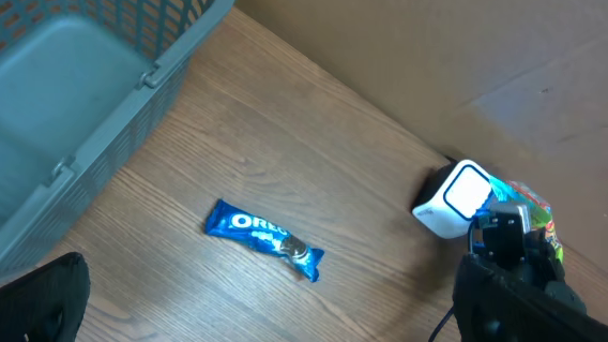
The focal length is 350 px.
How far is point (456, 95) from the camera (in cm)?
59.5
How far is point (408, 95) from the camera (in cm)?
65.2
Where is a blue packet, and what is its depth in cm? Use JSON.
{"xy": [233, 224], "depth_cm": 51.5}
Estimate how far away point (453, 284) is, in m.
0.088
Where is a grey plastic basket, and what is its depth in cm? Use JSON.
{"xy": [64, 35], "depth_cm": 54.8}
